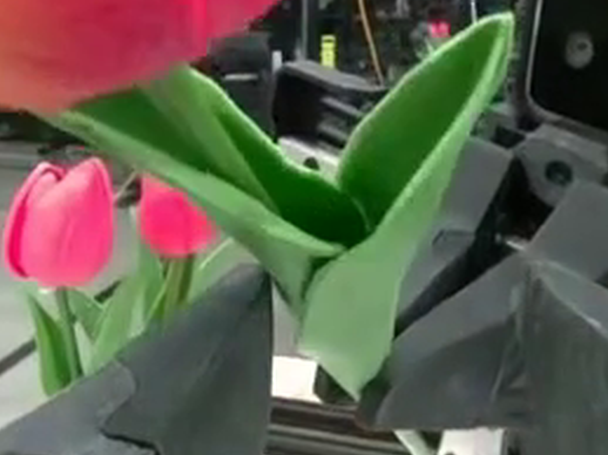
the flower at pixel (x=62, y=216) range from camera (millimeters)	242
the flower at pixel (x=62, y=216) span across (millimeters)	34
